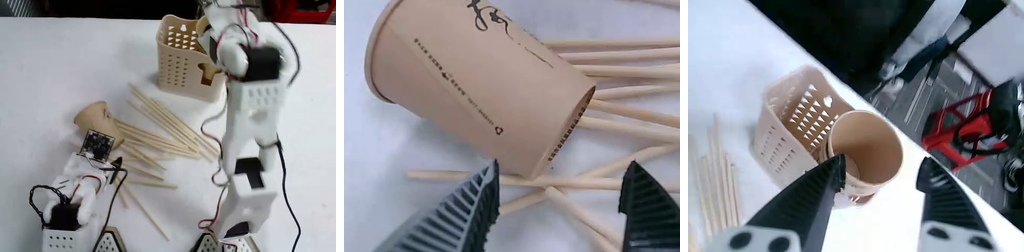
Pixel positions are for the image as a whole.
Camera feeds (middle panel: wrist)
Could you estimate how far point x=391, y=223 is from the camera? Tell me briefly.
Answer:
It's 18 cm away.
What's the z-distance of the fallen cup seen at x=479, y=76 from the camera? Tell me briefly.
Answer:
Depth: 12 cm.
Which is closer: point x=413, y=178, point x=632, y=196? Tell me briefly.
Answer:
It's point x=632, y=196.
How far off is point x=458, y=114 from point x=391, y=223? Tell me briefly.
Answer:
Straight line: 9 cm.
